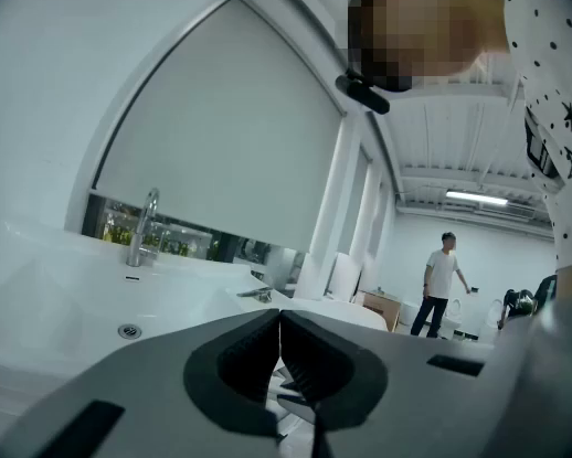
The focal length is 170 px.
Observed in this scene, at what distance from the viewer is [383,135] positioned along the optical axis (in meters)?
1.896

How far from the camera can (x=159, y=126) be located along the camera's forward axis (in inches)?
21.96

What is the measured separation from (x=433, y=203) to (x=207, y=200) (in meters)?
4.669

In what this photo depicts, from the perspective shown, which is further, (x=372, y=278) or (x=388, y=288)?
(x=388, y=288)

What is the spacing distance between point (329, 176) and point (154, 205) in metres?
1.499

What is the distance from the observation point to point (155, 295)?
0.419 metres

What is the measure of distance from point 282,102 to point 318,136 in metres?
0.472

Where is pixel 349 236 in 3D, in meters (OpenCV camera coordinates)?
(0.853, 0.104, 2.183)

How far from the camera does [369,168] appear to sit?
93.38 inches

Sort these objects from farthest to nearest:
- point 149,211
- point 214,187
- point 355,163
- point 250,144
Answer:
point 355,163 → point 250,144 → point 214,187 → point 149,211

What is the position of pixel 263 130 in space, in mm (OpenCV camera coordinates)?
(-137, -617, 954)

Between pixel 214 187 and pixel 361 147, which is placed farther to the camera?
pixel 361 147

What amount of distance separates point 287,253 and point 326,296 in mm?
853

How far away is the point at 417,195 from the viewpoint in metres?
3.293

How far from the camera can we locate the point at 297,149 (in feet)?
3.940

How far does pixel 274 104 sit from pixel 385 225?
9.632 ft

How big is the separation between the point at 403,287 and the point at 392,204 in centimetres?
190.1

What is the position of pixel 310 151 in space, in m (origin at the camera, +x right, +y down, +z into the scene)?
(0.210, -0.644, 1.317)

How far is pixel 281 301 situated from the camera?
59.6 centimetres

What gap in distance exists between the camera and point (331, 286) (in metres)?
2.319

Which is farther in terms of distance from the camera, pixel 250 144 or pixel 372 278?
pixel 372 278

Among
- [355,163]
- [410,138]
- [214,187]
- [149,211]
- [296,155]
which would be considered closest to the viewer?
[149,211]

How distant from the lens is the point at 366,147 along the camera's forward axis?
2.104 metres
